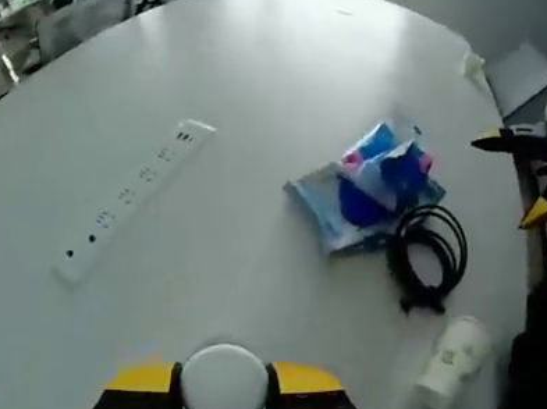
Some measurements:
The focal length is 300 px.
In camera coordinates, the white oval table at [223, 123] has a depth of 44.6 centimeters.
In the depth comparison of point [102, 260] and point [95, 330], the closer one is point [95, 330].
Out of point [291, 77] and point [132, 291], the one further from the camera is point [291, 77].
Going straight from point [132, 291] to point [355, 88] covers 50.3 centimeters.
